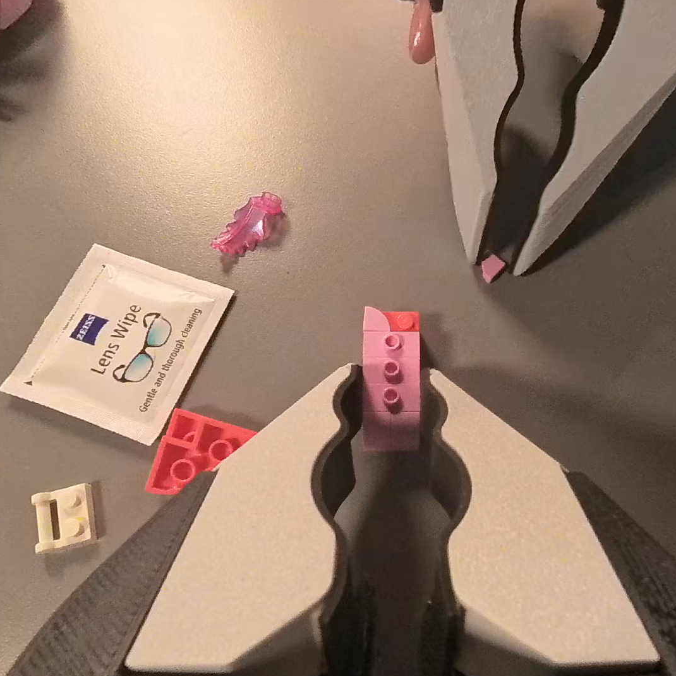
viewer distance to pixel (251, 503) (metres) ... 0.09
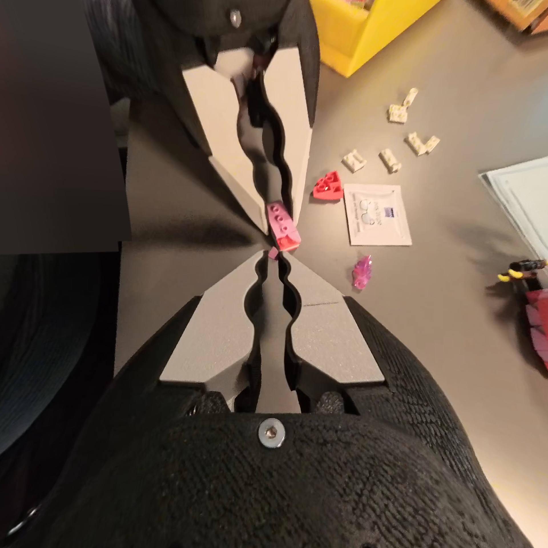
viewer distance to pixel (61, 282) (metres) ... 0.19
